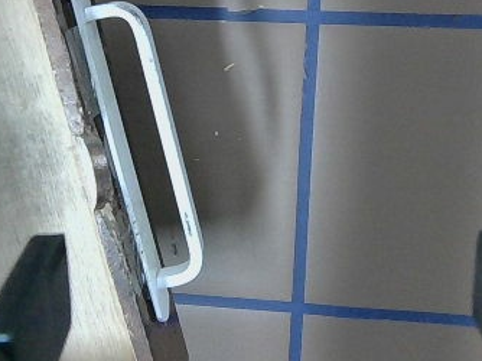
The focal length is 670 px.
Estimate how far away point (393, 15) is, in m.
0.48
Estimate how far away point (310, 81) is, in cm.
50.0
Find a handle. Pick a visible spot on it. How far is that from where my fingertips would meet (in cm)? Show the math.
Where the fingertips would meet: pixel (270, 245), depth ≈ 15.9 cm
Handle: pixel (160, 277), depth ≈ 38.6 cm
Ahead = object depth - fingertip depth = 38.6 - 15.9 = 22.7 cm
Right of the fingertips ≈ -4.6 cm
Down from the fingertips ≈ 7.4 cm
Total distance = √(ahead² + right² + down²) = √(22.7² + (-4.6)² + 7.4²) = 24.3 cm
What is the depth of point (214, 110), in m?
0.51
